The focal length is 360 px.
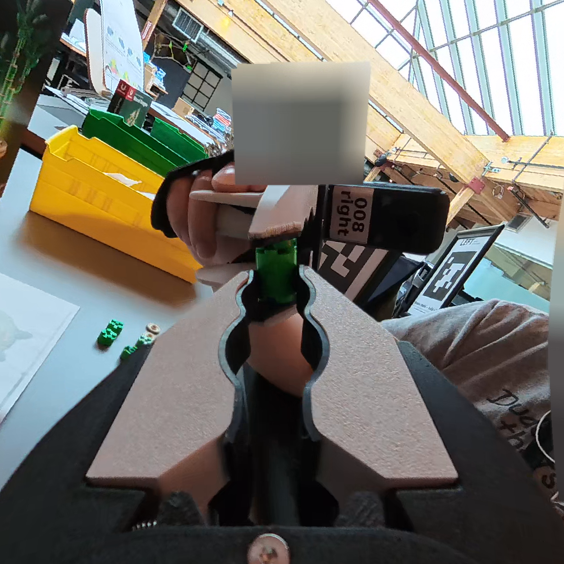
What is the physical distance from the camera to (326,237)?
282 mm

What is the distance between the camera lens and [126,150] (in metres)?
0.825

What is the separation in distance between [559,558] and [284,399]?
1.373 feet

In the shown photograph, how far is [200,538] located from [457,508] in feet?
0.135

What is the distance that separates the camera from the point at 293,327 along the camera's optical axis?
1.344 feet

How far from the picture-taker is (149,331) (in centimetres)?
44.5

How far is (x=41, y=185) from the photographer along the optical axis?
0.510 meters

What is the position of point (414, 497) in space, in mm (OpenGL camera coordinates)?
(22, -36, -59)

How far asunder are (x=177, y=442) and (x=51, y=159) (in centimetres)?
55.1

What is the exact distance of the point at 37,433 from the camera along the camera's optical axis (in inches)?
10.02

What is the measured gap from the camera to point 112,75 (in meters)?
1.277

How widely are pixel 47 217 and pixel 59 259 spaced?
11.0cm

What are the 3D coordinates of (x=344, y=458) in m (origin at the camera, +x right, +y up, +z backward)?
(0.012, -0.033, -0.065)

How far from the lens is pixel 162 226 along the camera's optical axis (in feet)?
0.807

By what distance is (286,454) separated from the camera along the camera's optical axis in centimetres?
36.6

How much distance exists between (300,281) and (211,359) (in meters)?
0.048

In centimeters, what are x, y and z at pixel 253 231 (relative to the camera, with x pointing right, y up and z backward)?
(-1.0, 1.7, -12.7)
